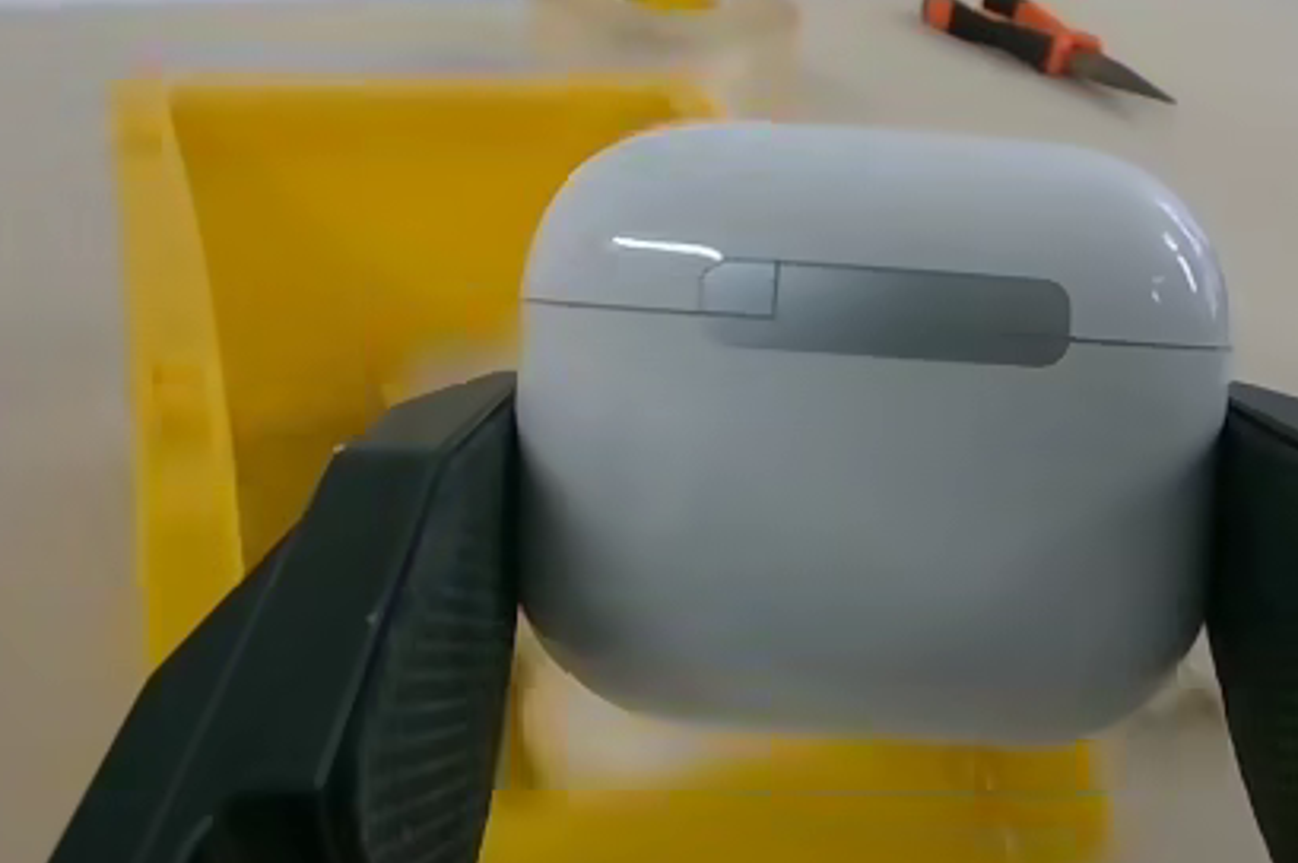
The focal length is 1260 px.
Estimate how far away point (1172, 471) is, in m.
0.087
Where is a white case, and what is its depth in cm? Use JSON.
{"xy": [867, 414], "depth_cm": 8.6}
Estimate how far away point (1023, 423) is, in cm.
8.6
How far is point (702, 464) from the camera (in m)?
0.087
